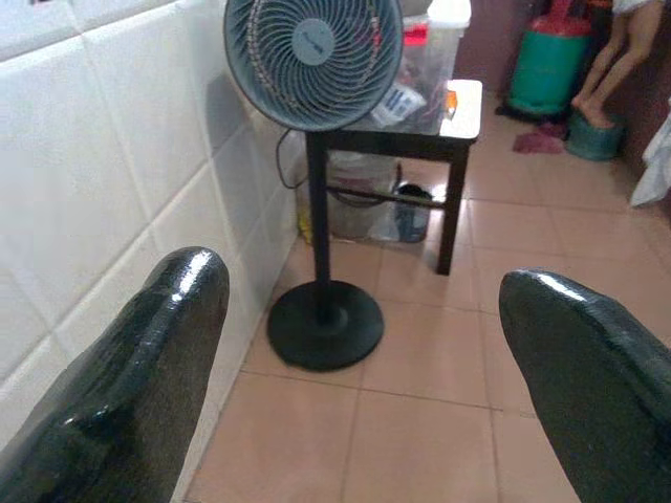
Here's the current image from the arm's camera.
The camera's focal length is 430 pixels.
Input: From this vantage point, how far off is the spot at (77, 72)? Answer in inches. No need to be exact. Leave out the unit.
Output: 17
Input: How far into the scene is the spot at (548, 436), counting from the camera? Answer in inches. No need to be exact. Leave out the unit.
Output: 3
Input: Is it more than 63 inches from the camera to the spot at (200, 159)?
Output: No.
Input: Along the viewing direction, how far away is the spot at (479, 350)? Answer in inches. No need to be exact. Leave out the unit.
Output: 39
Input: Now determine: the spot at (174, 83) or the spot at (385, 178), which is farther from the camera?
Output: spot at (385, 178)
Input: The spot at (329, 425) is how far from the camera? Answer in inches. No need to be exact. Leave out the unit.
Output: 34
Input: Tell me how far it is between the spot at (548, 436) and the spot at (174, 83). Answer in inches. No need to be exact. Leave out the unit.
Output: 25
